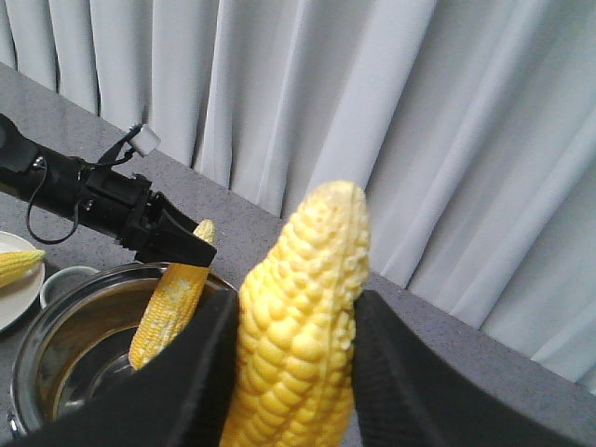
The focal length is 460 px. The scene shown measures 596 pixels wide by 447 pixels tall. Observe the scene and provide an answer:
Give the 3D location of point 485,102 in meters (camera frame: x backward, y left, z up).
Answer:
(-0.560, -0.229, 0.129)

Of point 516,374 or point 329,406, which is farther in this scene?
point 516,374

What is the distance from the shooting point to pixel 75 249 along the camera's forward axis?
0.702 m

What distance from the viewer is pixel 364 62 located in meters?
0.616

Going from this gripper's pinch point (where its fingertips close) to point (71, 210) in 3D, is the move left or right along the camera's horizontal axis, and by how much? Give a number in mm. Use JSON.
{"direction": "left", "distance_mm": 215}

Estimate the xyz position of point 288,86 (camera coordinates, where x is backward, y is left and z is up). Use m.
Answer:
(-0.677, 0.012, 0.182)

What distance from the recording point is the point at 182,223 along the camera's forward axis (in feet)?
1.758

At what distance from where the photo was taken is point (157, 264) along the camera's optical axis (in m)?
0.539

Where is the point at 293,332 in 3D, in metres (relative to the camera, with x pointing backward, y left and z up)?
(-0.097, 0.001, -0.026)

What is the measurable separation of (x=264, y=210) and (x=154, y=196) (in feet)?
1.188

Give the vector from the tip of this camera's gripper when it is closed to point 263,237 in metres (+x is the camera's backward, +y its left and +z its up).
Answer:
(-0.678, 0.058, -0.018)

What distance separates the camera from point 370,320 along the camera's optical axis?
0.314 ft

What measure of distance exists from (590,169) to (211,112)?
0.561m

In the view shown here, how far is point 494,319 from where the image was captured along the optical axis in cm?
72.5

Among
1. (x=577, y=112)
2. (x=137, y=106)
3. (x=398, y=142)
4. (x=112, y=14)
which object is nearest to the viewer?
(x=577, y=112)

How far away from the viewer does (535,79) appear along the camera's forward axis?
0.533m

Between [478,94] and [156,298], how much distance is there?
1.468 feet

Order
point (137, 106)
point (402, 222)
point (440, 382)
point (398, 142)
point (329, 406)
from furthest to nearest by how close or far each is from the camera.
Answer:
point (137, 106) → point (402, 222) → point (398, 142) → point (329, 406) → point (440, 382)

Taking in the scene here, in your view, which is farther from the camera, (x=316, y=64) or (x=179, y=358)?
(x=316, y=64)

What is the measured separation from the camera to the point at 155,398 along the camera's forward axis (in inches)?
2.74

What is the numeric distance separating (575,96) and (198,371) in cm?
57.4

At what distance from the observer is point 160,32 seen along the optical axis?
0.752 meters

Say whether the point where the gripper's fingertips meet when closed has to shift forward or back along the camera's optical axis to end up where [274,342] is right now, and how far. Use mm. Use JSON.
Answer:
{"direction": "back", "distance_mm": 32}

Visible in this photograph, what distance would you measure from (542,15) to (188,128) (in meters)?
0.594

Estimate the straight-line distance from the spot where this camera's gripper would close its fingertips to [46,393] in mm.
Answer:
414

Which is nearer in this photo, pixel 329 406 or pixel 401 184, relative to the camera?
pixel 329 406

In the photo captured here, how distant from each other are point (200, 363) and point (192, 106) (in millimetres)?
798
